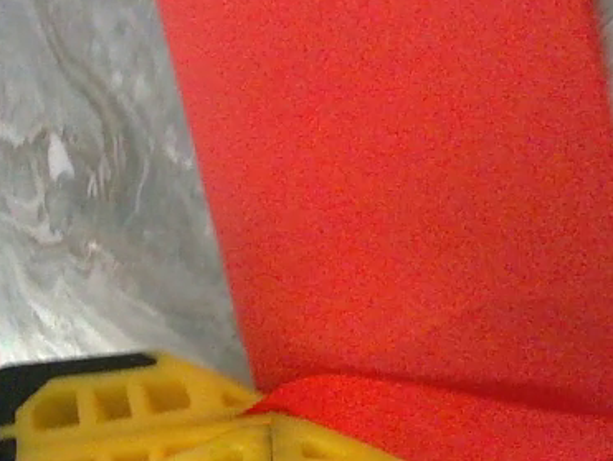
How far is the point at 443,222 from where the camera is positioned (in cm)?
11.8

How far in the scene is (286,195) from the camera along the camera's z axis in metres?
0.14

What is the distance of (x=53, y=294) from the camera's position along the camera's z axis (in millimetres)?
263

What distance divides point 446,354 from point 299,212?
43 mm

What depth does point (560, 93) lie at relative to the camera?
3.88 inches

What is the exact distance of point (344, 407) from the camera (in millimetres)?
141

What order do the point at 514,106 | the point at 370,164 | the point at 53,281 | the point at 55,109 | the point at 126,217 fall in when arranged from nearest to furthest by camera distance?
the point at 514,106, the point at 370,164, the point at 126,217, the point at 55,109, the point at 53,281

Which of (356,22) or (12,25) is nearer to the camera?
(356,22)

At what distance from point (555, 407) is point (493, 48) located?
6.0cm

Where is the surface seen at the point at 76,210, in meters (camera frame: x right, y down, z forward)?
(-0.084, -0.007, 0.231)

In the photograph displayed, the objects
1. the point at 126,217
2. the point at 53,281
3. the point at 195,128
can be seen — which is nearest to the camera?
the point at 195,128

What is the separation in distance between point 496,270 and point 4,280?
0.866 ft

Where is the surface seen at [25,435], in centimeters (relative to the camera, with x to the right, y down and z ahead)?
(-6.0, 4.4, 13.5)

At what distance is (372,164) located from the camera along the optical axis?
0.12 m

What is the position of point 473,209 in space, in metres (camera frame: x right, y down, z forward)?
(0.029, -0.004, 0.114)

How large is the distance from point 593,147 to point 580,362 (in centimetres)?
3.4

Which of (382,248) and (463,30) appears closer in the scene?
(463,30)

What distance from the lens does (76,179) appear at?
0.740ft

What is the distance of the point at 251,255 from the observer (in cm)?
16.1

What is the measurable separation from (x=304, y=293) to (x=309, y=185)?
27 mm

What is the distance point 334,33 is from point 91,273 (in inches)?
5.77

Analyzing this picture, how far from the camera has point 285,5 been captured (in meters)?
0.13

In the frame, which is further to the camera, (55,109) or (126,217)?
(55,109)
